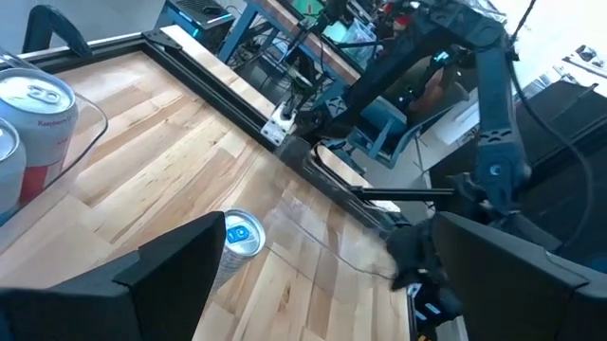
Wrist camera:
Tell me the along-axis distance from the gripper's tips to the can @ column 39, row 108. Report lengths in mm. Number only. 161
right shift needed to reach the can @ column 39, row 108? No.
